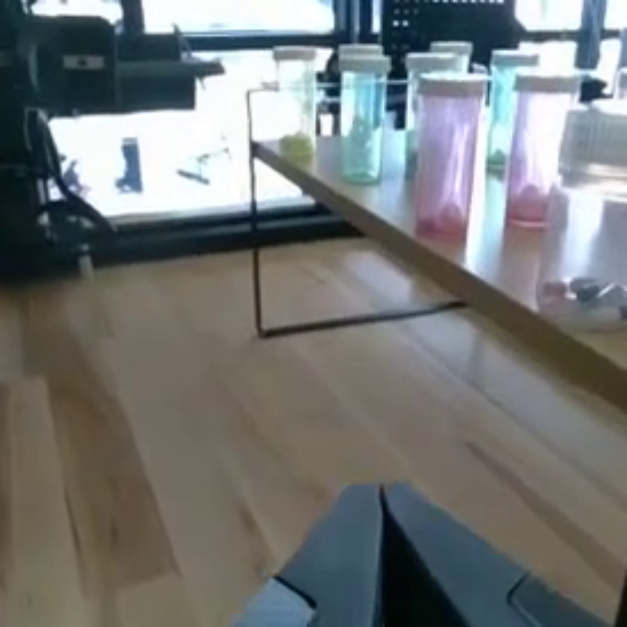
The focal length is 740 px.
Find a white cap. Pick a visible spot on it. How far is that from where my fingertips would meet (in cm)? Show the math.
Where the fingertips would meet: pixel (390, 512), depth ≈ 10.9 cm
White cap: pixel (618, 143), depth ≈ 20.4 cm
Ahead = object depth - fingertip depth = 20.4 - 10.9 = 9.5 cm
Right of the fingertips ≈ 7.2 cm
Down from the fingertips ≈ -8.6 cm
Straight-line distance = √(ahead² + right² + down²) = √(9.5² + 7.2² + (-8.6)²) = 14.7 cm
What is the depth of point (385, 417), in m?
0.47
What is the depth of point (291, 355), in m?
0.54
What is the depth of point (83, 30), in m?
0.55
